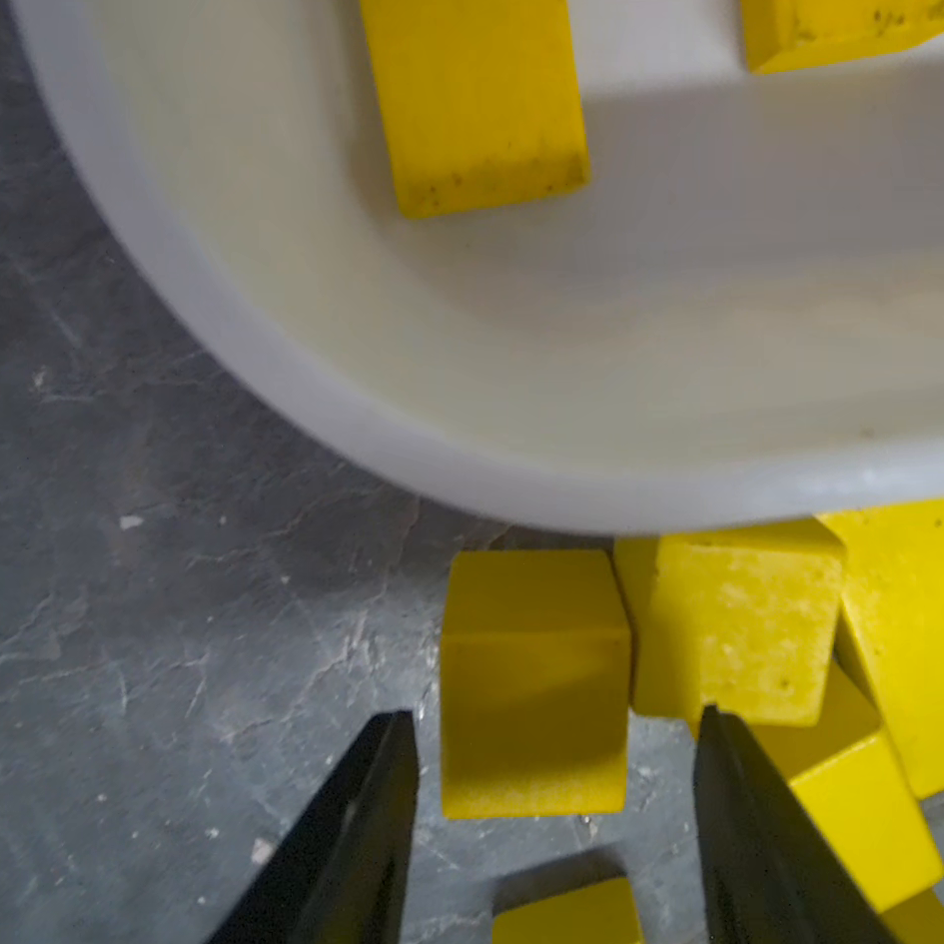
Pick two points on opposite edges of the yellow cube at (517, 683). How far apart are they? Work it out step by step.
True span ≈ 2.9 cm
Edges: (440, 685), (632, 681)
Apparent span = sqrt((632 - 440)^2 + (685 - 681)^2) = 192 px
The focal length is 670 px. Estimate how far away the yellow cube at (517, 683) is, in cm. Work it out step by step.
Distance = focal length * true span / apparent span = 670 * 2.9 / 192 = 10.1 cm
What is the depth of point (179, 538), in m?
0.122
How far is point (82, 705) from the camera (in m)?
0.126
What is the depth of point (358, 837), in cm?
7.1
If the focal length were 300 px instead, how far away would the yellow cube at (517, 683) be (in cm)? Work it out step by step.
Distance = focal length * true span / apparent span = 300 * 2.9 / 192 = 4.5 cm
